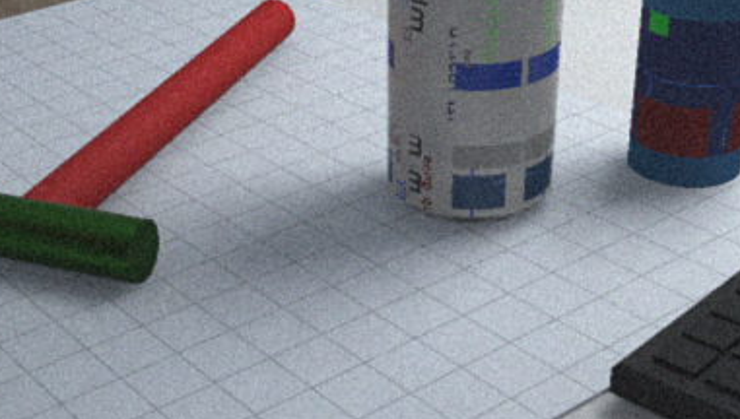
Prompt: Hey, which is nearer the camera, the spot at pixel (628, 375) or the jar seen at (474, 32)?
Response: The spot at pixel (628, 375) is closer.

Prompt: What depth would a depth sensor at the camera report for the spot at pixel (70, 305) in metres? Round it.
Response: It's about 0.52 m away.

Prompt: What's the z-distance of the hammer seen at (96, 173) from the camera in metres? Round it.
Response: Approximately 0.58 m.

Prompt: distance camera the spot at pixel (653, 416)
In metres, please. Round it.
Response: Its depth is about 0.47 m.

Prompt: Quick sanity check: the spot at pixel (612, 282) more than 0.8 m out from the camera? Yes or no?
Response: no

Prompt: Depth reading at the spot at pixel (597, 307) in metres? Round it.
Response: Estimated at 0.52 m.

